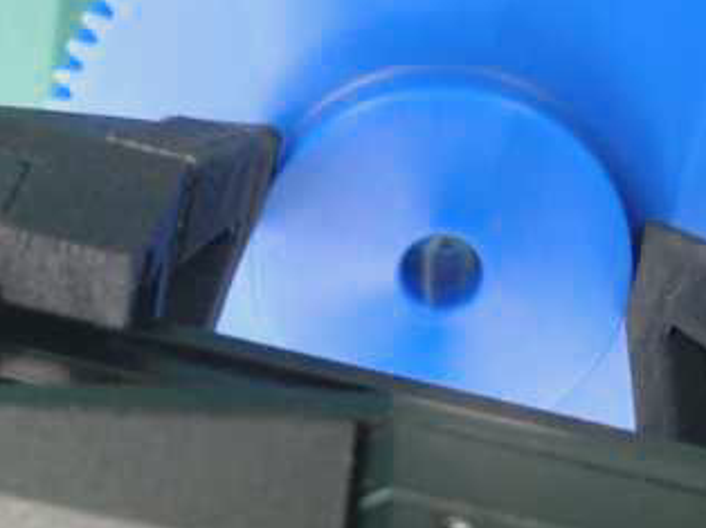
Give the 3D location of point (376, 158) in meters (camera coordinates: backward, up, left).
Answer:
(-0.176, 0.013, -0.003)

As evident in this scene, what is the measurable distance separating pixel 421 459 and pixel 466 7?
0.091 m

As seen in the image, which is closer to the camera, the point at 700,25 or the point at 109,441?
the point at 109,441

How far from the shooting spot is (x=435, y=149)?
175 millimetres

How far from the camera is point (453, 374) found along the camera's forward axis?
0.595 feet

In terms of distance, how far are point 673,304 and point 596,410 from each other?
19 mm

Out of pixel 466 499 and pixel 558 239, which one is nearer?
pixel 466 499

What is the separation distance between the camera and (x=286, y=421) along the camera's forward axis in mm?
102

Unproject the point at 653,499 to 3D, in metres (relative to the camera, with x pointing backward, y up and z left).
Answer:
(-0.098, -0.016, -0.020)

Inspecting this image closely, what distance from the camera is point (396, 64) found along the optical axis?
0.178m

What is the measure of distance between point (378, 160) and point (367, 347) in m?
0.023

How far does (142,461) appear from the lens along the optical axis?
95mm

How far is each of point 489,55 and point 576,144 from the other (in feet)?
0.051

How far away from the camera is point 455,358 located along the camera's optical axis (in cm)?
18.1

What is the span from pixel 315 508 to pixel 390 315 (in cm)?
8.8

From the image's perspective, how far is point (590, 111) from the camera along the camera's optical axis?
17.8cm

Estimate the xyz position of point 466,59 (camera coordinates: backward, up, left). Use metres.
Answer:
(-0.177, 0.025, -0.014)

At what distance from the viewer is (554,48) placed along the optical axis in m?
0.176

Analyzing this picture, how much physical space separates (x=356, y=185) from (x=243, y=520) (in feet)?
0.294

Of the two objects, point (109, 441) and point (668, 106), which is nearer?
point (109, 441)

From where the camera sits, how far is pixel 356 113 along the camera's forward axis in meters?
0.174
